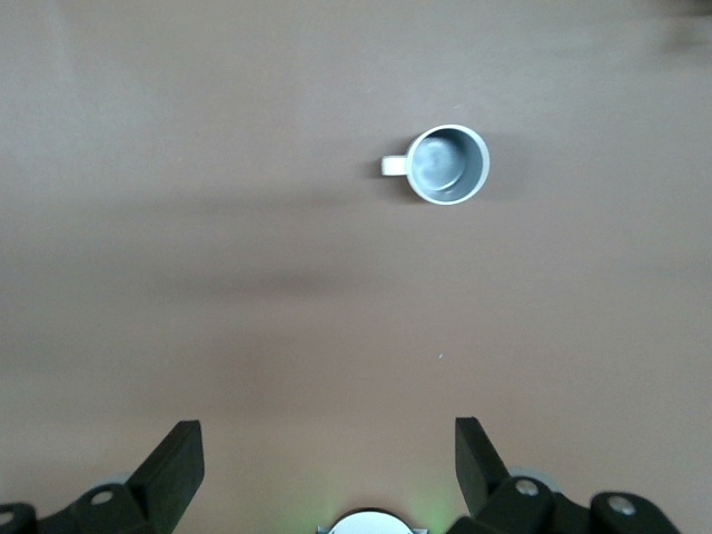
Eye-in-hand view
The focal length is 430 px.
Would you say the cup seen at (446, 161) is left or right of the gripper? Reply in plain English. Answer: With the gripper as reference, the cup seen at (446, 161) sits to the right.
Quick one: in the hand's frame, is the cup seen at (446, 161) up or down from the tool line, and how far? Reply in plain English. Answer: Aligning the fingers with the cup seen at (446, 161), as seen in the wrist camera, takes a vertical move of 149 mm up.
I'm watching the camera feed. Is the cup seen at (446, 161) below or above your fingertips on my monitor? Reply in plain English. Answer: The cup seen at (446, 161) appears above the fingertips in the shot.
